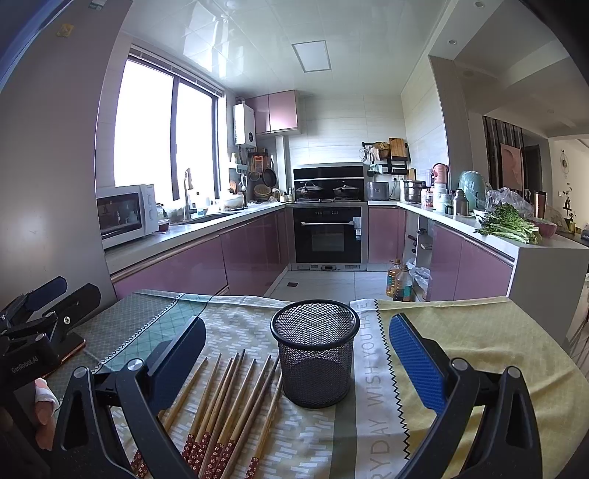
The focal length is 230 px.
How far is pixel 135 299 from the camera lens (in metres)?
0.47

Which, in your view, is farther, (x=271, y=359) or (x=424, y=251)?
(x=424, y=251)

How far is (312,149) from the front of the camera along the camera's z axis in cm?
274.1

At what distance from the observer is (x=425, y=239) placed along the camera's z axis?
1.60 m

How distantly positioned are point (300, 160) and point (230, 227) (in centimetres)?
187.4

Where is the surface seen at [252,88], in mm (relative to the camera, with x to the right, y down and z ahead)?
(-528, -2017, 2154)

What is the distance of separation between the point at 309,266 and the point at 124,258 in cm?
217.2

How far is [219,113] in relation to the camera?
6.998 feet

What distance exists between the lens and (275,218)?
7.377 feet

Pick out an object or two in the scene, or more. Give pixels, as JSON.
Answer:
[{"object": "upright black mesh holder", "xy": [315, 354]}]

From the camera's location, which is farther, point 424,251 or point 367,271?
point 367,271

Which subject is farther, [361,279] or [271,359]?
[361,279]

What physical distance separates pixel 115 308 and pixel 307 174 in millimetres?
2653

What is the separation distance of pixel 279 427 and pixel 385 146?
2986 millimetres

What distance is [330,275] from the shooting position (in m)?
2.46

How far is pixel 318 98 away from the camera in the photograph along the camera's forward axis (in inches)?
98.35

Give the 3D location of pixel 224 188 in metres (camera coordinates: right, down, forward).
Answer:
(-0.815, -0.756, 2.381)

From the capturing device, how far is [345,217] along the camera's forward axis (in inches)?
93.70
